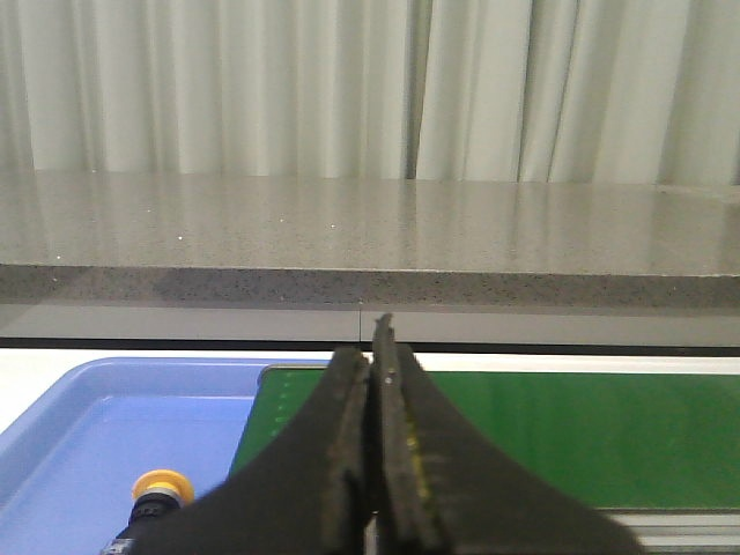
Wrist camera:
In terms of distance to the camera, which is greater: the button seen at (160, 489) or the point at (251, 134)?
The point at (251, 134), by depth.
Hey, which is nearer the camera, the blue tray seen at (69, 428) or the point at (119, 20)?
The blue tray seen at (69, 428) is the nearer one.
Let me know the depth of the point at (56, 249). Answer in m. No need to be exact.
About 0.64 m.
